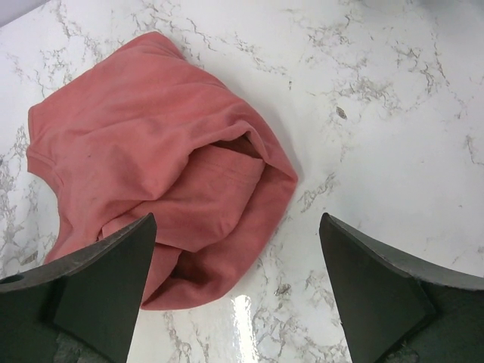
the pink cloth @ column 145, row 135 left-right relation to gripper: left
the pink cloth forward distance from tips along the gripper's axis (millimeters): 108
